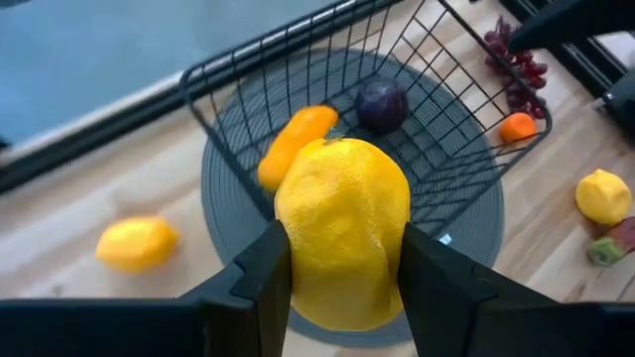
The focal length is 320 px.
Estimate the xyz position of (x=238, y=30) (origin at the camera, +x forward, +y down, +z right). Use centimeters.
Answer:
(143.5, -68.0, -36.4)

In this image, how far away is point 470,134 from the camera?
0.438 meters

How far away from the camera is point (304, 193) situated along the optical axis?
95mm

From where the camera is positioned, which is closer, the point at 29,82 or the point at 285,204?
the point at 285,204

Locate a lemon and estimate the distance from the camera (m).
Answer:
(342, 233), 0.090 m

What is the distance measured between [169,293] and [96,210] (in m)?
0.113

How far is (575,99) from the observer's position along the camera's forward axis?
1.642 ft

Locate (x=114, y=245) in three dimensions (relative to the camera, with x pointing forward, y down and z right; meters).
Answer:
(0.284, 0.057, -0.183)

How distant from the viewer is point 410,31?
1.585 ft

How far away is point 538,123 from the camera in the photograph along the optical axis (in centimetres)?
47.2

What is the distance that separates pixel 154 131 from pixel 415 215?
0.317 m

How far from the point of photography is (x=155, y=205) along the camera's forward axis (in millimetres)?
335

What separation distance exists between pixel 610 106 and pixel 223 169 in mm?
578

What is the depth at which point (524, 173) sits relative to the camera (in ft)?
1.429

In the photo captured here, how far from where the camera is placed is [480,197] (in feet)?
1.341

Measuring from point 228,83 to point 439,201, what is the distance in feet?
0.975

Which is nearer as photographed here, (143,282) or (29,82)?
(143,282)
